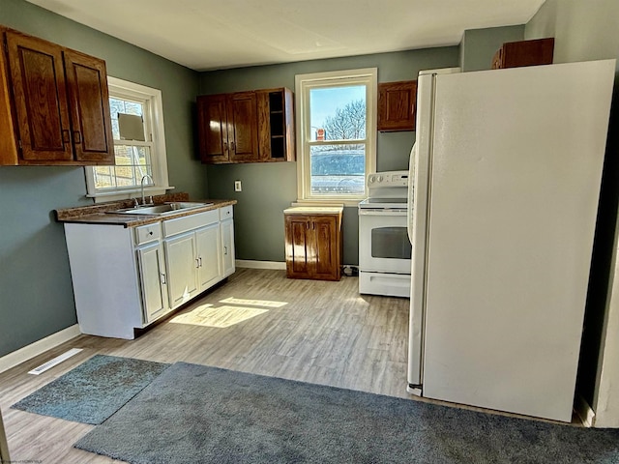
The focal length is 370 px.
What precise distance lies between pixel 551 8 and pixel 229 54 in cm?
291

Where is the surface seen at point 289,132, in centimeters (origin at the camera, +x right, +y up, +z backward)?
(-23, 114, -426)

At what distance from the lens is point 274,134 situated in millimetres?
4262

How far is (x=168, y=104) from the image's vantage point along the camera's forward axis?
13.5 feet

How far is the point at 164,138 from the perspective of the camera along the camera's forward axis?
4.04 meters

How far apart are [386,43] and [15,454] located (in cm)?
411

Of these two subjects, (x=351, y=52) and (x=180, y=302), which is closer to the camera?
(x=180, y=302)

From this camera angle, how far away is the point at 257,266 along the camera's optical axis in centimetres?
486

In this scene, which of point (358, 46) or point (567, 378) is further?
point (358, 46)

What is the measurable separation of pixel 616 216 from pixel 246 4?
8.75ft

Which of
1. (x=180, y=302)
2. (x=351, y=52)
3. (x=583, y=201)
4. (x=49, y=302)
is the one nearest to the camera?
(x=583, y=201)

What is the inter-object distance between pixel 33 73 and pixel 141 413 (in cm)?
215

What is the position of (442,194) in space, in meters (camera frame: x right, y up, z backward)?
(0.66, 0.19, -1.85)

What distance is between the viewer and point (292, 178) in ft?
14.9

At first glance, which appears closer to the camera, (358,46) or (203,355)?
(203,355)

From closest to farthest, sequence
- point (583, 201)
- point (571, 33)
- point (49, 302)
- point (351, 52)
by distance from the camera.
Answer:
1. point (583, 201)
2. point (571, 33)
3. point (49, 302)
4. point (351, 52)

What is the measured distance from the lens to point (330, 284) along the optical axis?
4.11m

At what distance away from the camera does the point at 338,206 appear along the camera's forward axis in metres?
4.41

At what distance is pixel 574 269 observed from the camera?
68.2 inches

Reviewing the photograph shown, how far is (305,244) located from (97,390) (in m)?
2.48

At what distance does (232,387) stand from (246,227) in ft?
9.23

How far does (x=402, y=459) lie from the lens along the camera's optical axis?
5.35ft

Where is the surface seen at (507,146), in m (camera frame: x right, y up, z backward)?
(0.92, 0.40, -1.72)
